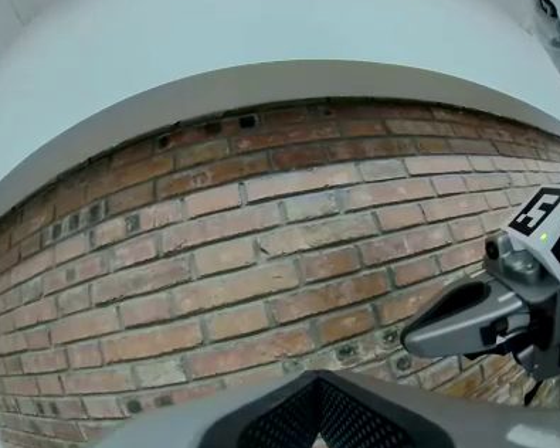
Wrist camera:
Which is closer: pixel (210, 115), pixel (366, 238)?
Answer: Pixel (366, 238)
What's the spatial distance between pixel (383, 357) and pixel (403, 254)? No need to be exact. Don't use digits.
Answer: Twenty-one centimetres
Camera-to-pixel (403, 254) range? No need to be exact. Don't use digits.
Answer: Thirty-nine centimetres
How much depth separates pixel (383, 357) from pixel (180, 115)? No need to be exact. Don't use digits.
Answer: Nine centimetres
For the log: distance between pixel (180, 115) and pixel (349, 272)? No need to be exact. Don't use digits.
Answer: Forty-six centimetres
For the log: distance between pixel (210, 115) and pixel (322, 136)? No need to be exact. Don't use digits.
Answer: Twenty-six centimetres
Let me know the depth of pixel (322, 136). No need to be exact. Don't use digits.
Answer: Forty-seven centimetres
